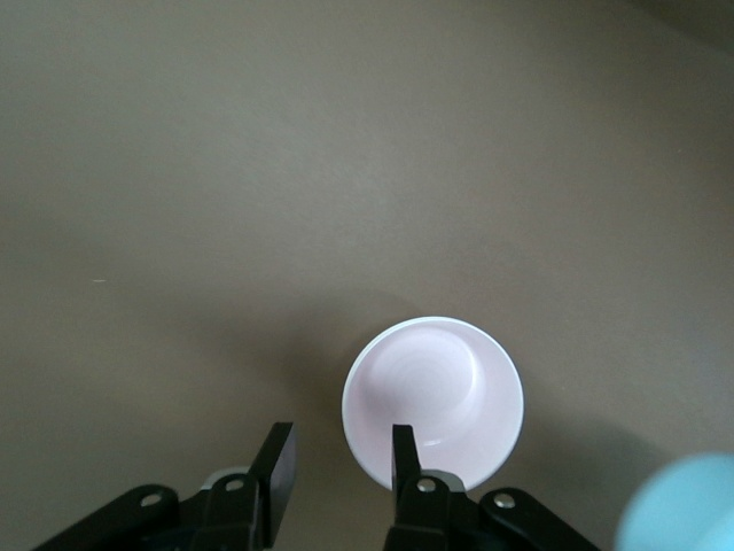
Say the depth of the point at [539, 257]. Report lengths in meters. 0.346 m
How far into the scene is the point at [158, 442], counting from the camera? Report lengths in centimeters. 33.6 cm
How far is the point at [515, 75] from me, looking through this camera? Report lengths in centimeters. 33.4 cm
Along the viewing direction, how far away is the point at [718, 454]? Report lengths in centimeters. 37.0 cm
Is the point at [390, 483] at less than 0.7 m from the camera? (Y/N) Y
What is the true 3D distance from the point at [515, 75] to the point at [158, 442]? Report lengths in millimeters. 389 mm
